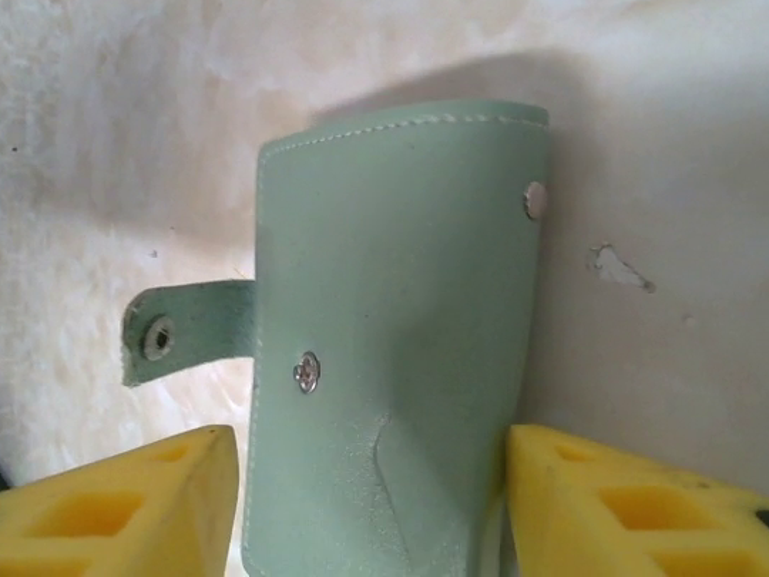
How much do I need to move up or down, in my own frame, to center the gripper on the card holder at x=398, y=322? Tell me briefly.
17 mm up in the tool frame.
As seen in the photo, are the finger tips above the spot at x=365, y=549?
Yes.
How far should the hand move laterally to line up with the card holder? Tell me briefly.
Roughly 5 mm to the right for the card holder.
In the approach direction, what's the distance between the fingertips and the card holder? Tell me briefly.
Estimated 14 mm.
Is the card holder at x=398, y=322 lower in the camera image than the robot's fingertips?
No.
